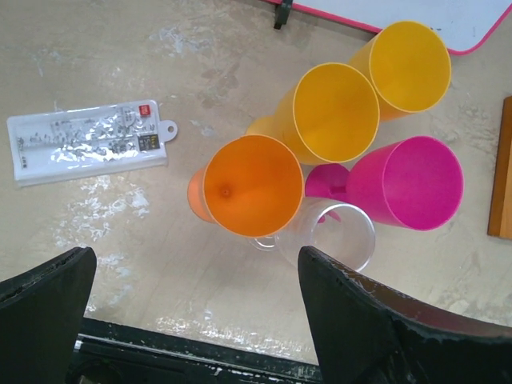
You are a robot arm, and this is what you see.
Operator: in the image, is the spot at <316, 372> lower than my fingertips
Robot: yes
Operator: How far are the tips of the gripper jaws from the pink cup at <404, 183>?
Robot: ~0.306 m
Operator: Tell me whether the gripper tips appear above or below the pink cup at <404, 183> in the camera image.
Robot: below
